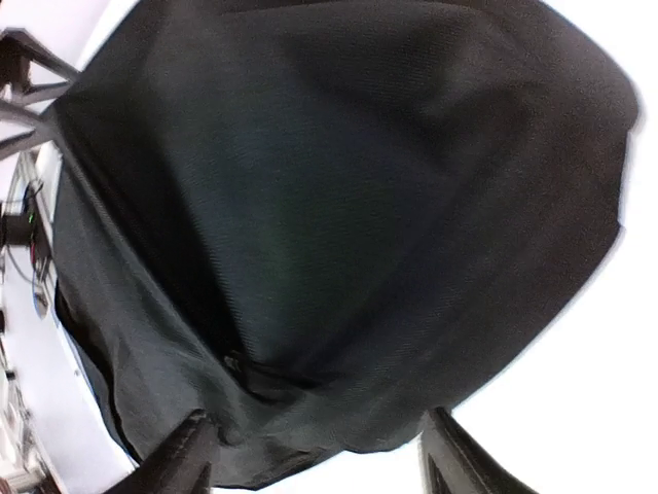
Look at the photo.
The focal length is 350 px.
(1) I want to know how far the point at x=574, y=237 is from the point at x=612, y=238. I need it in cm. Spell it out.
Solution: three centimetres
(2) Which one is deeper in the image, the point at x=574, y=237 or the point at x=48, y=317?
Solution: the point at x=48, y=317
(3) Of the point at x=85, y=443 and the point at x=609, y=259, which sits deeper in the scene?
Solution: the point at x=85, y=443
